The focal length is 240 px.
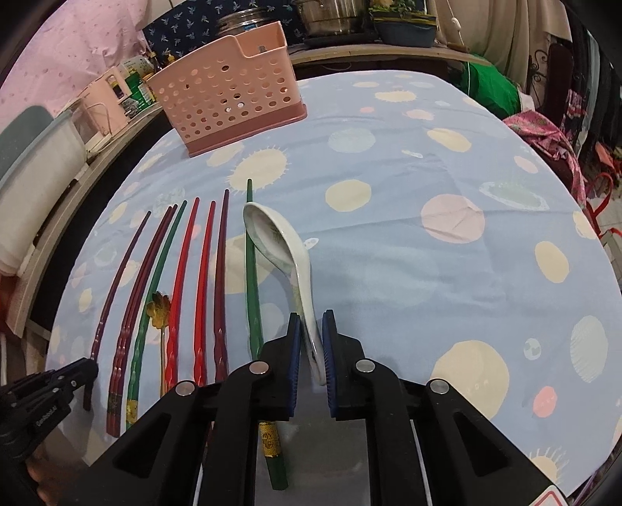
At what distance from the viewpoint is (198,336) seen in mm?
136

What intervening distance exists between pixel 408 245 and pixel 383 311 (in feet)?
0.151

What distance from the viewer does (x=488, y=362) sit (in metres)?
0.093

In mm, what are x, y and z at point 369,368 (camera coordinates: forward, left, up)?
(72, -18, -35)

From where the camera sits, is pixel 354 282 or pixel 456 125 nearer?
pixel 354 282

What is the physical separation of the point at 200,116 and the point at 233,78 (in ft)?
0.233

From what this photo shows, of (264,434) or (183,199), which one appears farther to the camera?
(183,199)

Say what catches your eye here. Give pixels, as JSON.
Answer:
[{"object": "white spoon", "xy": [280, 249]}]

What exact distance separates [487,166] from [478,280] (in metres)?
0.127

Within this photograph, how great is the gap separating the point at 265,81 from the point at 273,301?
26.1 centimetres

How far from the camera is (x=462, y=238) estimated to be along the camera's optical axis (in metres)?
0.134

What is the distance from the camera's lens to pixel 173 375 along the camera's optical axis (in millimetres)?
124

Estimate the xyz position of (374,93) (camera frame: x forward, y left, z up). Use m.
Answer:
(0.295, -0.094, 0.257)

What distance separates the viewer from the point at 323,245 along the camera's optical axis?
6.19 inches

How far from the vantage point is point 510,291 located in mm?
108

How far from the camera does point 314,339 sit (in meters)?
0.113

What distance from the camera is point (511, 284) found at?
0.110 meters

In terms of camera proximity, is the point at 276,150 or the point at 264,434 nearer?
the point at 264,434
